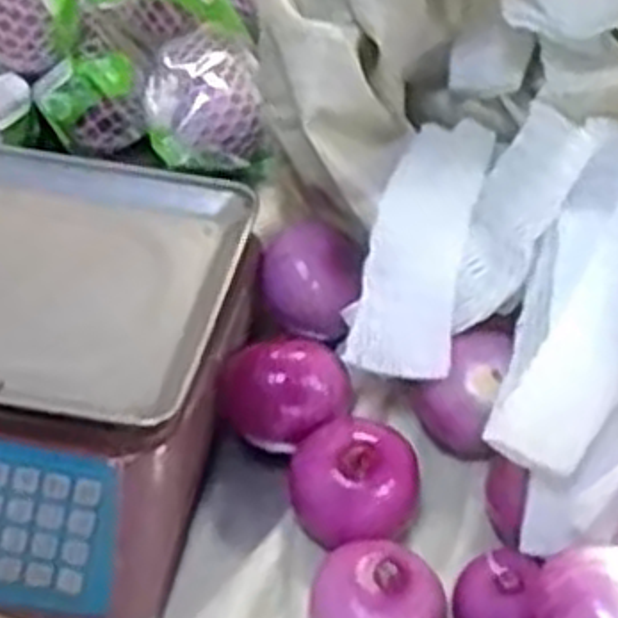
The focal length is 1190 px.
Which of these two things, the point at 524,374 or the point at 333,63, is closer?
the point at 524,374

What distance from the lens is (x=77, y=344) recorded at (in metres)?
0.896

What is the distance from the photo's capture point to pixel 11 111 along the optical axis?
1.114 m

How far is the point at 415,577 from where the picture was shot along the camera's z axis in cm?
74.3

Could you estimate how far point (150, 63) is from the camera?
1129 millimetres

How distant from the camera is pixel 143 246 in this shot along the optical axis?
927mm

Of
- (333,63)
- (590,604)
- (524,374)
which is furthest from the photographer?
(333,63)

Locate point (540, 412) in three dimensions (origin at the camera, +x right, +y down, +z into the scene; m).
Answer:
(0.152, 0.068, 0.775)

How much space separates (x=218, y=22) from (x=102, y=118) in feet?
0.473

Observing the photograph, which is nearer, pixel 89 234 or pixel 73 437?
pixel 73 437

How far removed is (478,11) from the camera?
974 millimetres

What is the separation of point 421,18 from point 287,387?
11.50 inches

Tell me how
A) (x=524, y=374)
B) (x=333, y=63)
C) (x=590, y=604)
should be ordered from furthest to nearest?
(x=333, y=63)
(x=524, y=374)
(x=590, y=604)

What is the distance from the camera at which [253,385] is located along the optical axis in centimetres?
85.5

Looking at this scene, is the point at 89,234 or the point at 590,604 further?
the point at 89,234

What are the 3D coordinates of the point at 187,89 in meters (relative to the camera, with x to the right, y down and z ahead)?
(-0.109, -0.196, 1.086)

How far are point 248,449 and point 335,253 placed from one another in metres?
0.165

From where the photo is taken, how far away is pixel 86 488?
0.801 meters

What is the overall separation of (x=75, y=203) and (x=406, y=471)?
339mm

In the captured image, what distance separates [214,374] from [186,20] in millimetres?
418

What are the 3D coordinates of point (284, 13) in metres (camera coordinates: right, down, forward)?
(-0.019, -0.222, 0.915)

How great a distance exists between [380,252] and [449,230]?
0.059 m

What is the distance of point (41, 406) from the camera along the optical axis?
31.98 inches
